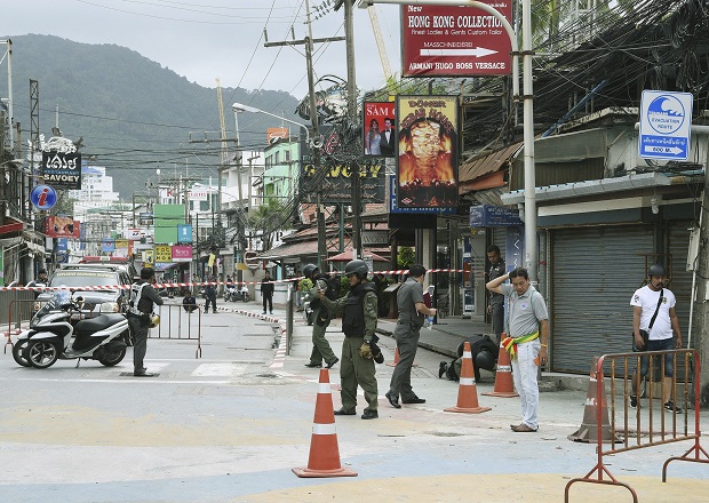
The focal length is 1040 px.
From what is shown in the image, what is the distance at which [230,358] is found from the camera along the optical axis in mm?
21750

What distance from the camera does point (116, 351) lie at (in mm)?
18953

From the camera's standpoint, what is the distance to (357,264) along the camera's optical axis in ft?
42.9

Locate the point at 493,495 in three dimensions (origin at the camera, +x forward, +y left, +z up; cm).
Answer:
(833, -111, -195)

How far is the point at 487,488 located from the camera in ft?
28.1

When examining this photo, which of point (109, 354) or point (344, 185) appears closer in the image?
point (109, 354)

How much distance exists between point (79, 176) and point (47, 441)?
42.6 m

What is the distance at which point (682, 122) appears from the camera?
43.0 feet

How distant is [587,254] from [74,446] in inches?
356

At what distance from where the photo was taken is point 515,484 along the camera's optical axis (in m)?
8.80

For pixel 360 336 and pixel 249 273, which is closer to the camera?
pixel 360 336

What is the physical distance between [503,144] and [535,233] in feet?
19.0

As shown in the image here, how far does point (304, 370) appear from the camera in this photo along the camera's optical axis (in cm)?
1923

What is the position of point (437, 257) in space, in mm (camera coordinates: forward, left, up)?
(35094, -2788, -211)

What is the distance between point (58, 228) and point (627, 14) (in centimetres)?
5188

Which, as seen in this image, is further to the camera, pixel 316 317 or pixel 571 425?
pixel 316 317

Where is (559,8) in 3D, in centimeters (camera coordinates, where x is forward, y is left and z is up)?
(2442, -480, 569)

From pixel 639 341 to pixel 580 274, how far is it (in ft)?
10.9

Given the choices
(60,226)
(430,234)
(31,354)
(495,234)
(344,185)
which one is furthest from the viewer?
(60,226)

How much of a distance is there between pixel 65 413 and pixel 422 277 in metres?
5.12

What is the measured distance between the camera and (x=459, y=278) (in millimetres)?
34625

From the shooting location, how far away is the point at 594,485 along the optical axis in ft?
29.2

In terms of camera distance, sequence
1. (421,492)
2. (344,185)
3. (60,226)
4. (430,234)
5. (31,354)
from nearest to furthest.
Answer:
1. (421,492)
2. (31,354)
3. (430,234)
4. (344,185)
5. (60,226)
